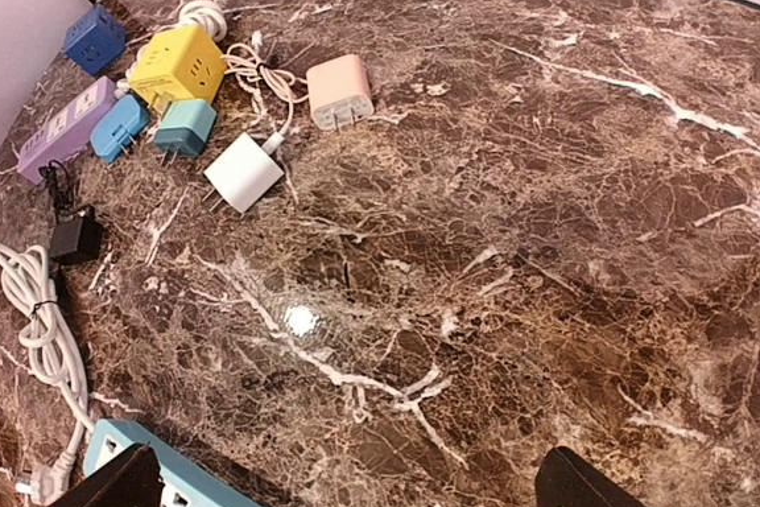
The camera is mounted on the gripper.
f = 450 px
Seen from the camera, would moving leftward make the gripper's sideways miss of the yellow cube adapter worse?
no
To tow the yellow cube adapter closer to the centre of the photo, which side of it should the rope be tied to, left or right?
right
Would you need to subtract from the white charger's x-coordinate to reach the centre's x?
no
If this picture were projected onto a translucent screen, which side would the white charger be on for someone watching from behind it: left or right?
right
